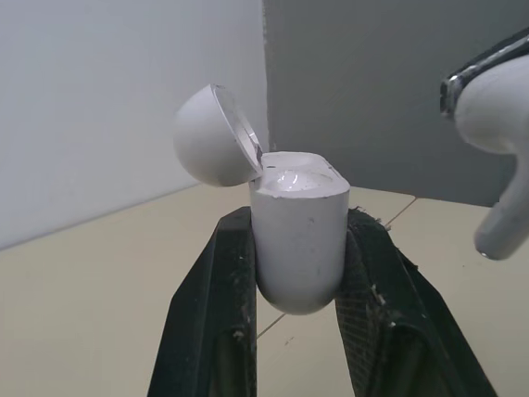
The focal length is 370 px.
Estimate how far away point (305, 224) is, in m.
0.070
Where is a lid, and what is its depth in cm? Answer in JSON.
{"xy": [216, 141], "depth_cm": 7.2}
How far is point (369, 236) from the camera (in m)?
0.074
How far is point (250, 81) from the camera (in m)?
0.797
